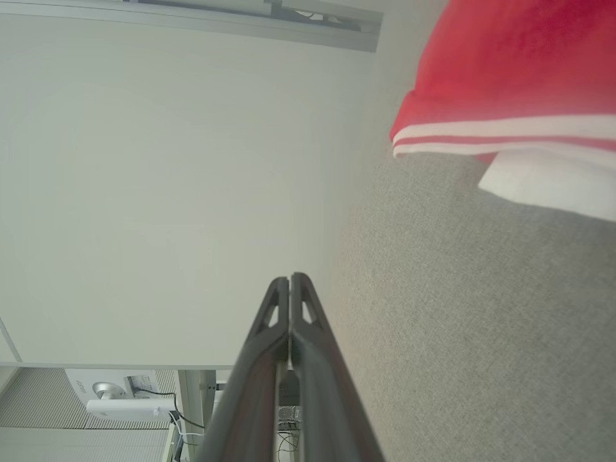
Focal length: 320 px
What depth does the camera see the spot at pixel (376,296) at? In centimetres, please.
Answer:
About 30 cm.
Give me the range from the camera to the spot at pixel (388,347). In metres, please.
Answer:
About 0.27 m.
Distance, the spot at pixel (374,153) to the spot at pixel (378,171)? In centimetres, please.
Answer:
About 3 cm.
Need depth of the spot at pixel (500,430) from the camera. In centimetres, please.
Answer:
About 16 cm.
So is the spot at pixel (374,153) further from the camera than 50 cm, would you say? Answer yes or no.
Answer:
No.
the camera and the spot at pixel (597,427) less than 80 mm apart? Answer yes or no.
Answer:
No.
